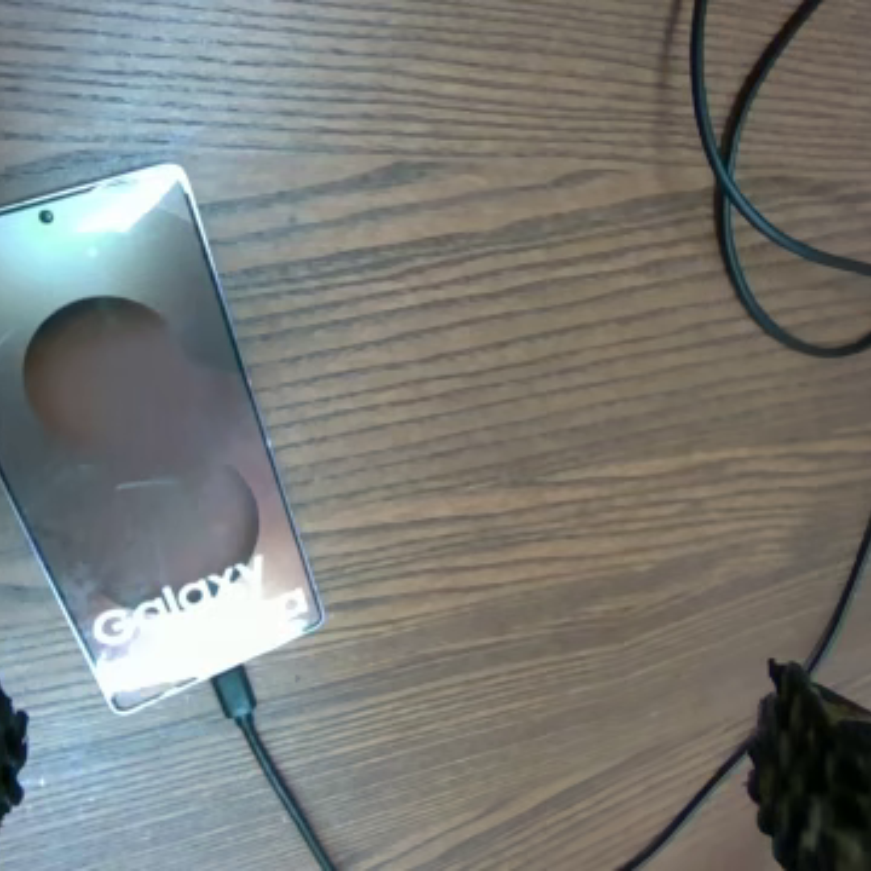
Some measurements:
- How wide is the phone at pixel 66,281 where the fingers would close on it? No need to be exact.
- roughly 8cm
- Length of the phone at pixel 66,281? No need to be exact.
- Estimated 16cm.
